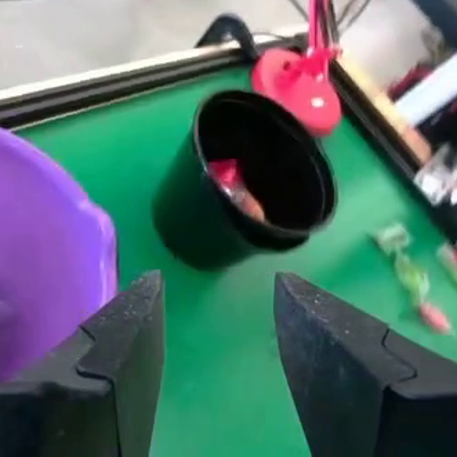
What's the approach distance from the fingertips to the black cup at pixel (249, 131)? That'd be 34.0 cm.
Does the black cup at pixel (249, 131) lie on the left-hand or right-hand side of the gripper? I'd say right.
